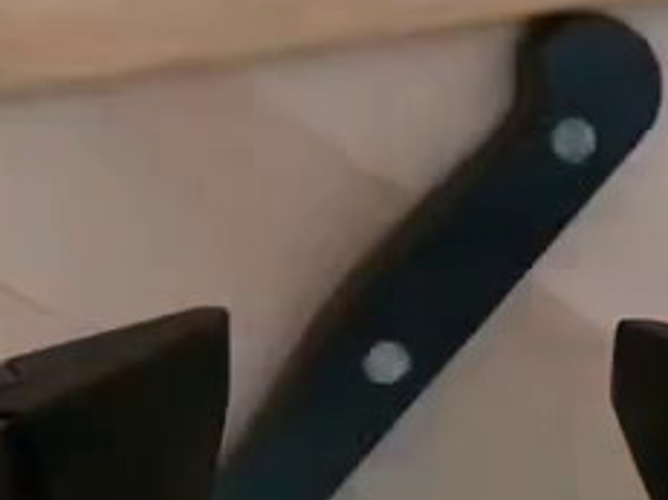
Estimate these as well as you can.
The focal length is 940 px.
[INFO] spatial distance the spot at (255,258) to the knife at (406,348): 2.6 cm
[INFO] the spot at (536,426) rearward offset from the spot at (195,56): 2.4 cm
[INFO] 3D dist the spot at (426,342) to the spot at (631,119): 4.2 cm
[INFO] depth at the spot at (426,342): 13.4 cm
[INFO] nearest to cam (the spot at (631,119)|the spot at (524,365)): The spot at (631,119)
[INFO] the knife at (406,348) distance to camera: 13.4 cm
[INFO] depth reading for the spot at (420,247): 13.2 cm
